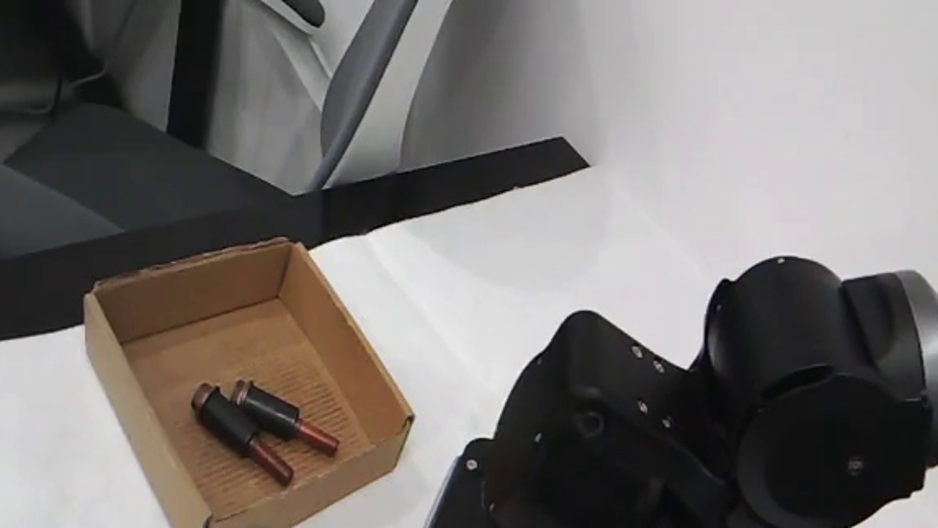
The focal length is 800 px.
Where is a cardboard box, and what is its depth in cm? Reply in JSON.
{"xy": [133, 384], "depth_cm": 40.9}
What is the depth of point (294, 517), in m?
0.425
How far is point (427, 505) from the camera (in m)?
0.472
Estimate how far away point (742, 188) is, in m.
0.636
